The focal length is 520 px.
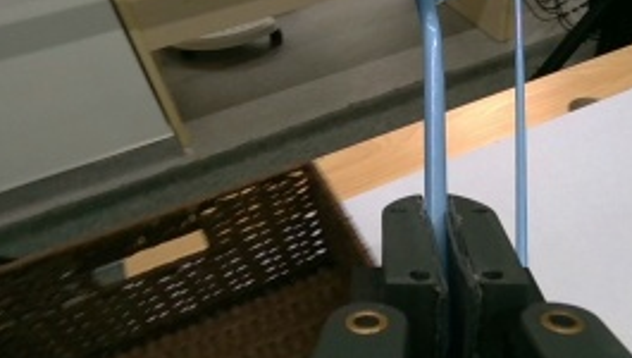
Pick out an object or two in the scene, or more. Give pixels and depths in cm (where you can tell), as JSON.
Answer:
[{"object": "blue hanger", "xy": [430, 103]}, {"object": "wicker basket", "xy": [65, 328], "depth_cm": 39.8}]

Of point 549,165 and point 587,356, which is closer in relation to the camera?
point 587,356

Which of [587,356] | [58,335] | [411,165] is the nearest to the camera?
[587,356]

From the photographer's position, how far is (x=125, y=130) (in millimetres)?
1501

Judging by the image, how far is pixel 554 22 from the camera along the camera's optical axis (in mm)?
1826

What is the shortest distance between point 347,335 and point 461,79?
5.642 ft

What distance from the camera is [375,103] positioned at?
5.362 ft

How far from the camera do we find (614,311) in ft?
1.253

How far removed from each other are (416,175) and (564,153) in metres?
0.158

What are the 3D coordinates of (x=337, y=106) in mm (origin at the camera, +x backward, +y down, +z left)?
(-1656, -228, -74)

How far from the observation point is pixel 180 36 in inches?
56.49

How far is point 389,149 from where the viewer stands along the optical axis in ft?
1.943

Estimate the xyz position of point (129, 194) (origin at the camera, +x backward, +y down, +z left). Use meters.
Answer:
(-1.503, 0.046, 0.505)

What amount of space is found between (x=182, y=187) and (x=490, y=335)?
1464 millimetres

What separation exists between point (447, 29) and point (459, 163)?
60.00 inches

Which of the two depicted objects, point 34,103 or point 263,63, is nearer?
point 34,103

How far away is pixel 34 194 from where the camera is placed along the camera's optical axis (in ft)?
4.952

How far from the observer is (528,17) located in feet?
6.132
